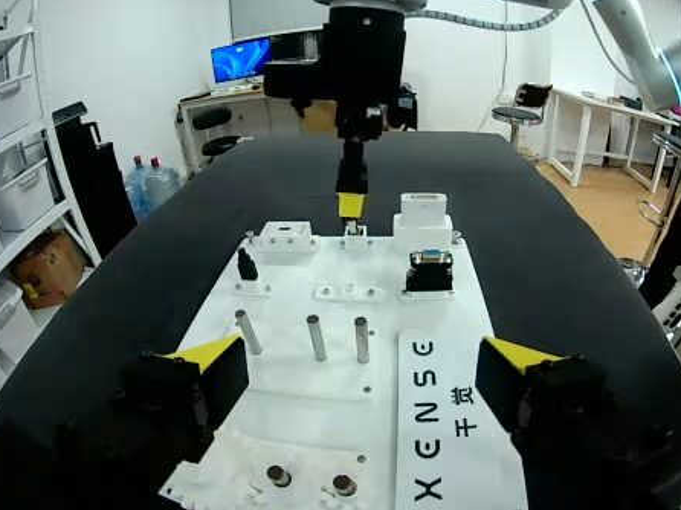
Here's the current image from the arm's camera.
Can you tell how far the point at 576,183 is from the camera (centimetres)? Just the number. 215.6
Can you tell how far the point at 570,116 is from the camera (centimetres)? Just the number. 223.0
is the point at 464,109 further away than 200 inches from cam no
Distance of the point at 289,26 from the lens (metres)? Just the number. 2.619
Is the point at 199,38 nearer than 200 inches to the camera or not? yes
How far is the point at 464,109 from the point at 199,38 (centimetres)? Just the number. 268.4
